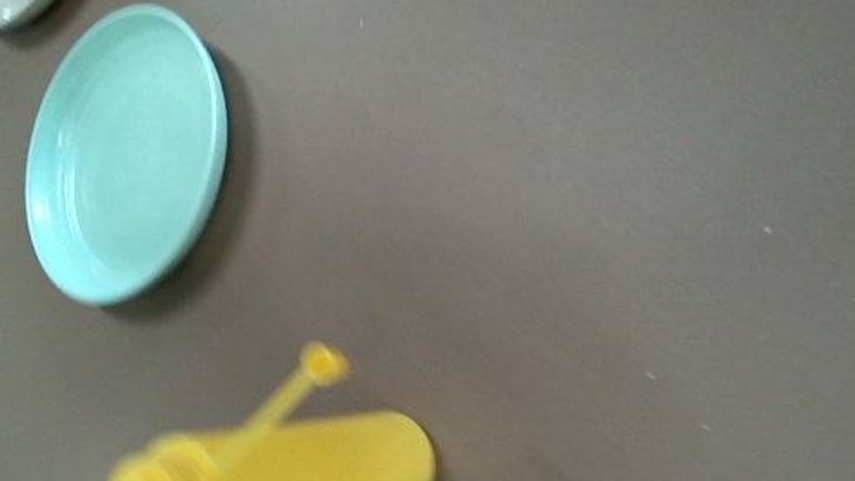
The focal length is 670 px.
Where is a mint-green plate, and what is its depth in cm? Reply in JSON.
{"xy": [130, 135], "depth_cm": 46.4}
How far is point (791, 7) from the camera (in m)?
0.26
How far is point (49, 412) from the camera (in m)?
0.49
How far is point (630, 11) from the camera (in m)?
0.30
